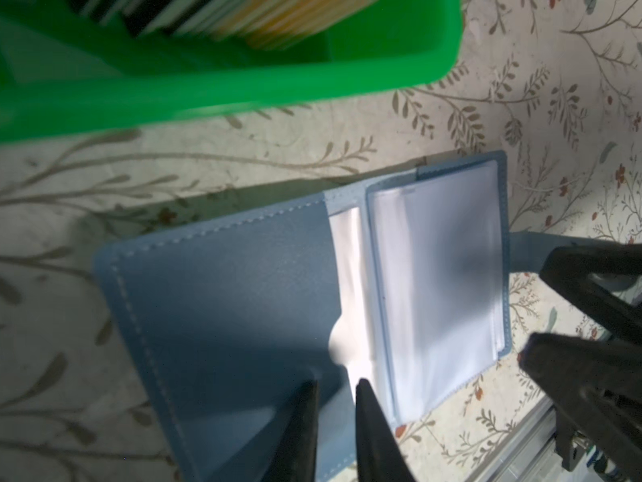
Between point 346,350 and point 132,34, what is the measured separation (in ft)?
0.346

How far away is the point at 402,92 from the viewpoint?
102 mm

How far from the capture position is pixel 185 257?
0.243 ft

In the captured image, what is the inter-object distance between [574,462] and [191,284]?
0.332 m

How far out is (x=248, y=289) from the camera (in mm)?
82

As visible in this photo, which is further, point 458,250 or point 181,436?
point 458,250

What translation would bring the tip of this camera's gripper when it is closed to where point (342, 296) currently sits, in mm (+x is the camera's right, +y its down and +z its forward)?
(4, -32, 5)

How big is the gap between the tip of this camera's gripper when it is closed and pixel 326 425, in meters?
0.018

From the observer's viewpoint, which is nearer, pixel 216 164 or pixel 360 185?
pixel 216 164

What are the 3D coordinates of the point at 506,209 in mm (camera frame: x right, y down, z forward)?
(97, -15, 136)

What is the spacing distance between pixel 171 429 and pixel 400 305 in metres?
0.086

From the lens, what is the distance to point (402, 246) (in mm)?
108

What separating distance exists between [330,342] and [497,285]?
101 mm

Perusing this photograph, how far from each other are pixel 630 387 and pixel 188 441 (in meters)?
0.118

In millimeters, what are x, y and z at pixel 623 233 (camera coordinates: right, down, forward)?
(275, -6, 230)

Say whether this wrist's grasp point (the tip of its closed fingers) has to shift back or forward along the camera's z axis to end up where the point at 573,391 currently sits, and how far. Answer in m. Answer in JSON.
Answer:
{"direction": "back", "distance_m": 0.020}

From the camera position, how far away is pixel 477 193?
0.410ft

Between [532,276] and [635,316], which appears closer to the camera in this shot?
[635,316]

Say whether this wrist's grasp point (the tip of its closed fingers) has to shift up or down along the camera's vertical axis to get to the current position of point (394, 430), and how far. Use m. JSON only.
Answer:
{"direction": "down", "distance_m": 0.032}

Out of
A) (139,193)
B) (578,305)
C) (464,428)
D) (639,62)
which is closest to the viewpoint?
(139,193)

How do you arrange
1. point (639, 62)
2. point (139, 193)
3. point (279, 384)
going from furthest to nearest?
point (639, 62) → point (279, 384) → point (139, 193)

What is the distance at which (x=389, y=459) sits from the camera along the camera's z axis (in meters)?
0.061

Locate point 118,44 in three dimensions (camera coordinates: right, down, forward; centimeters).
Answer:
(-4.6, -4.2, 6.4)

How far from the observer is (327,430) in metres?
0.104

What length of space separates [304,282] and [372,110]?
2.47 inches

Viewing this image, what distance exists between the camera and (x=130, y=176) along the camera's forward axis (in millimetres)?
69

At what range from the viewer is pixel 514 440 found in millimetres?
184
